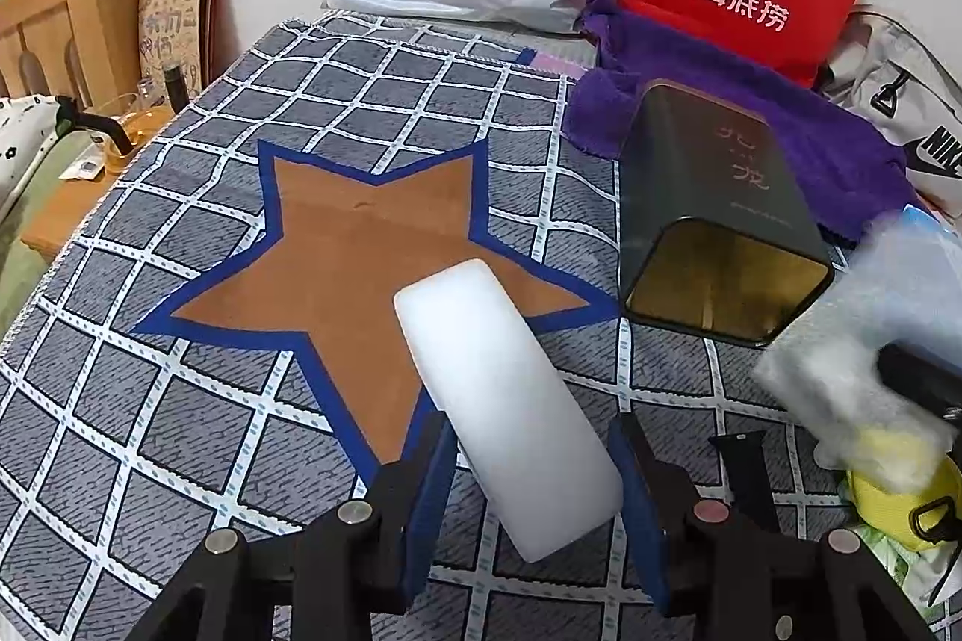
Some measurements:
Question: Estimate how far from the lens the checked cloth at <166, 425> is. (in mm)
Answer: 120 millimeters.

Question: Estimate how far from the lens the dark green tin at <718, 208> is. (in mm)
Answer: 154 millimeters.

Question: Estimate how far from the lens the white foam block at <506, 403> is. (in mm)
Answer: 107 millimeters.

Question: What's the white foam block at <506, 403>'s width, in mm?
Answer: 30 millimeters.

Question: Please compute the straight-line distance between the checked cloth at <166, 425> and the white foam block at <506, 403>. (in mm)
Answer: 124 millimeters.

